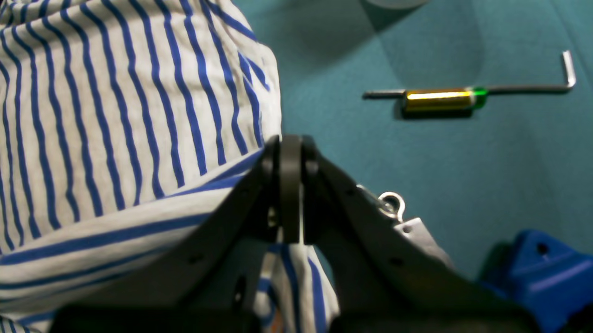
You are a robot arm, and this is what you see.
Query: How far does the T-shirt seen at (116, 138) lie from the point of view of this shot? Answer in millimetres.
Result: roughly 190 millimetres
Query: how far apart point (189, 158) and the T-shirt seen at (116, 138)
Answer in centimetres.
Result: roughly 6.3 centimetres
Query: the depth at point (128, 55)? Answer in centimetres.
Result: roughly 19.8 centimetres
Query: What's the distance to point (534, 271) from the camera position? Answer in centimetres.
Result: roughly 12.9 centimetres
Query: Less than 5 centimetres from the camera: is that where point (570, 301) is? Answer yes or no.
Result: no
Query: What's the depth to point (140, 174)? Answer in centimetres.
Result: roughly 18.2 centimetres
